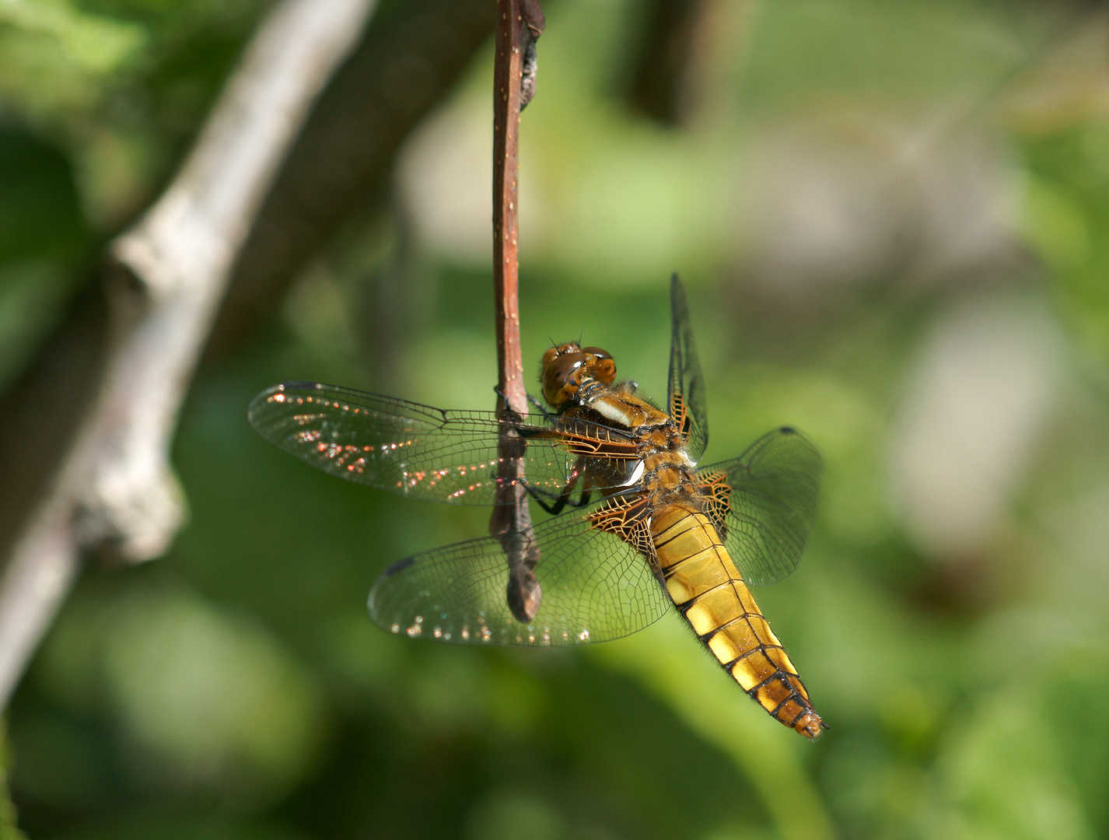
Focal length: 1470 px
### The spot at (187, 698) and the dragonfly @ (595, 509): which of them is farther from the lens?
The spot at (187, 698).

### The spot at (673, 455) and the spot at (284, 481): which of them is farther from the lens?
The spot at (284, 481).

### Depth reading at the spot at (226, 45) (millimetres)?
158 mm.

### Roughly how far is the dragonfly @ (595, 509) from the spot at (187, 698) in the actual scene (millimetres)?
79 mm.

